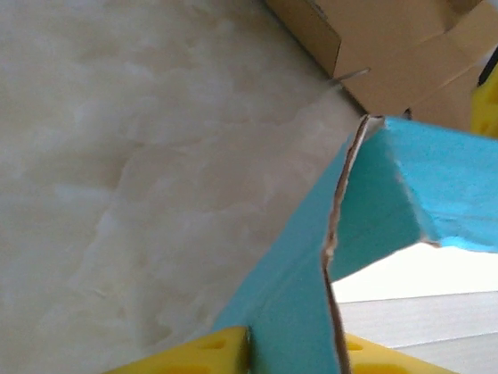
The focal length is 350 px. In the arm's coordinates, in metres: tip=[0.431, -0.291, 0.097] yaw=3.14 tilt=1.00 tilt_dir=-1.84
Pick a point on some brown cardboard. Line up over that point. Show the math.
Brown cardboard: at (416, 49)
Where the gripper would land: (214, 369)
Gap right in the picture ≈ 0.168 m
Gap up in the picture ≈ 0.289 m
Picture right, in the arm's axes = (cos(yaw), sin(yaw)) = (cos(3.14), sin(3.14)) = (-1.000, 0.002)
Picture up, in the arm's axes = (-sin(yaw), cos(yaw)) = (-0.002, -1.000)
Move = gap right × picture right + gap up × picture up = 0.168 × (-1.000, 0.002) + 0.289 × (-0.002, -1.000) = (-0.169, -0.289) m
Target = tip + move = (0.431, -0.291) + (-0.169, -0.289) = (0.262, -0.580) m
Length of the move = √((-0.169)² + (-0.289)²) = 0.335 m
Lined up before the move (within 0.02 m)? 0.335 ≥ 0.02, so no
